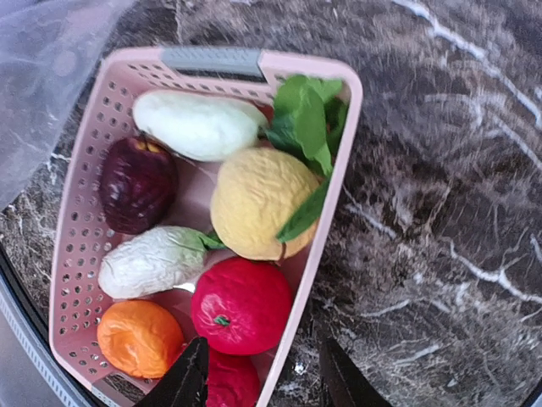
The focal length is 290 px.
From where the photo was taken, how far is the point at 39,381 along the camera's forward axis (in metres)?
0.34

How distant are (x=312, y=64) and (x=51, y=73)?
452mm

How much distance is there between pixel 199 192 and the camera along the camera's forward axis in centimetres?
26.1

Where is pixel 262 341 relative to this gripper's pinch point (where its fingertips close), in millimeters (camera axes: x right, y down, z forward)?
(-1, 38, 83)

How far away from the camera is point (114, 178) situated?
0.674 feet

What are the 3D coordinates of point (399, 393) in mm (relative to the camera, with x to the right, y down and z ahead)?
(121, 168, 201)

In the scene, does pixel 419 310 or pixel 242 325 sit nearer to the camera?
pixel 242 325

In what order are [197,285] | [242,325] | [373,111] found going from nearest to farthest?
[242,325] → [197,285] → [373,111]

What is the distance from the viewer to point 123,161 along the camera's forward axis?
8.09 inches

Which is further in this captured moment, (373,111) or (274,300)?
(373,111)

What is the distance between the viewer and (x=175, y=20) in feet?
0.94

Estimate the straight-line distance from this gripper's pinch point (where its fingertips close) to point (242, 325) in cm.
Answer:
8.6

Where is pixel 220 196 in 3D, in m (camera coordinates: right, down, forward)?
(-0.027, -0.005, 0.179)

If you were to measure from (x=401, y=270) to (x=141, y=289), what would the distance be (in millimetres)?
216

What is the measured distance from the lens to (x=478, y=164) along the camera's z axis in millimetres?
195

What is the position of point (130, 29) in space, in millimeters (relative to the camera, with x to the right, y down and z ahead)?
(-174, -230, 307)

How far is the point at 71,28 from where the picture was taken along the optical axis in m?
0.35

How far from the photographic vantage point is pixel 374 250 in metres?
0.22

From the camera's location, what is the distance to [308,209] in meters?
0.17

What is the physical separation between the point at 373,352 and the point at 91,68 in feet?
1.54

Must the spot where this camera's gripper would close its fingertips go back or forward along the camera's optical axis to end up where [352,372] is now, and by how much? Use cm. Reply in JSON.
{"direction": "back", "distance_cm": 2.5}

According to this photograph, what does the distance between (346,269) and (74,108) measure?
0.39 meters

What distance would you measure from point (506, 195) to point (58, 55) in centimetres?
62.0

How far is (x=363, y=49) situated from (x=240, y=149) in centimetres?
14.8

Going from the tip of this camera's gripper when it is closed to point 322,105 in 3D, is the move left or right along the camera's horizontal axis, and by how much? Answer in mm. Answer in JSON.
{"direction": "right", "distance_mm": 32}

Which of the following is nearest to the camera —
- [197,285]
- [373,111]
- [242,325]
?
[242,325]

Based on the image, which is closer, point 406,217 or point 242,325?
point 242,325
